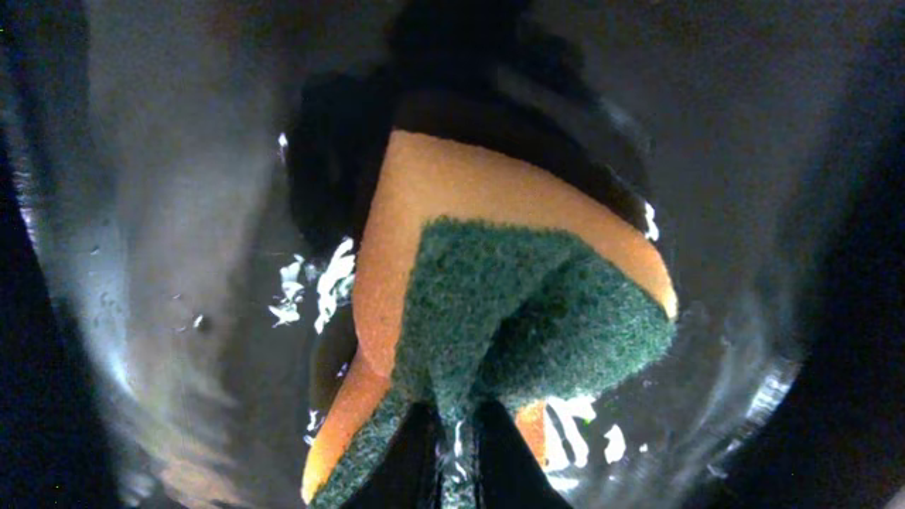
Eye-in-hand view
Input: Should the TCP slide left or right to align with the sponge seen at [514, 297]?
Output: I'm going with right.
